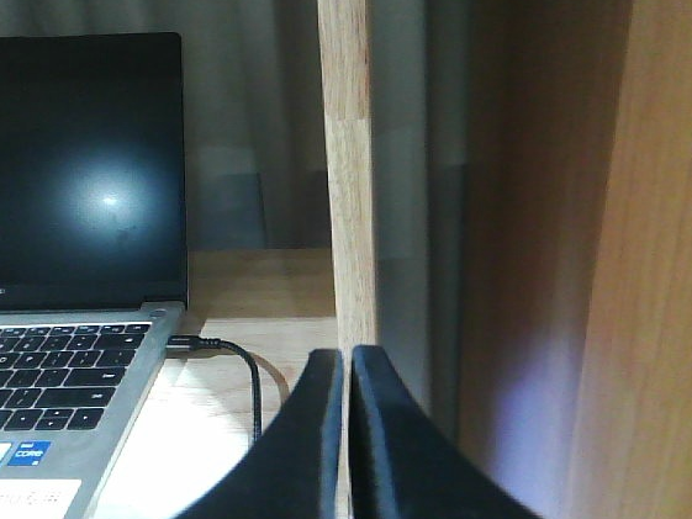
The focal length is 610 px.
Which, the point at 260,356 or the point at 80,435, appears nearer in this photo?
the point at 80,435

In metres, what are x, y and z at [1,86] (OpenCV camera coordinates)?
(-0.272, -0.137, 0.482)

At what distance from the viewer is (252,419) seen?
37.1 cm

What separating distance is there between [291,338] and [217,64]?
1.062ft

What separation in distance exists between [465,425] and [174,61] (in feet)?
1.766

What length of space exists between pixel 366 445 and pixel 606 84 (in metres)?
0.335

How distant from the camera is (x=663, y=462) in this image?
349 millimetres

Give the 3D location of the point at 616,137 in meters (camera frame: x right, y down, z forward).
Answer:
(0.155, -0.070, 0.351)

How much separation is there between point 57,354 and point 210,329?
10.5cm

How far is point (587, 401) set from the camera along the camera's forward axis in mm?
426

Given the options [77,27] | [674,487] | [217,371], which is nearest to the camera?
[674,487]

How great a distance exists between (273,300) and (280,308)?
0.64 inches

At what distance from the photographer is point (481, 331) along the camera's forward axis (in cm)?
69.0

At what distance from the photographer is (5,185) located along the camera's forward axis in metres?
0.488

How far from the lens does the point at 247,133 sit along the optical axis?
0.648m

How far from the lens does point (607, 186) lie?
0.363 m

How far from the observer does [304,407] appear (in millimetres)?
91

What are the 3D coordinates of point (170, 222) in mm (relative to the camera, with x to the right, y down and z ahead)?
(-140, -30, 489)

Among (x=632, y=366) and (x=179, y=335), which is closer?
(x=632, y=366)

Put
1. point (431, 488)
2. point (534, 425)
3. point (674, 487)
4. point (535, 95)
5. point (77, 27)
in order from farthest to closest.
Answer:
point (77, 27) > point (534, 425) > point (535, 95) > point (674, 487) > point (431, 488)

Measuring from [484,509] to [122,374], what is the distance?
1.237ft

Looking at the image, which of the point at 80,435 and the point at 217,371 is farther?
the point at 217,371

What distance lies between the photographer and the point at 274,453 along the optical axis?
79mm
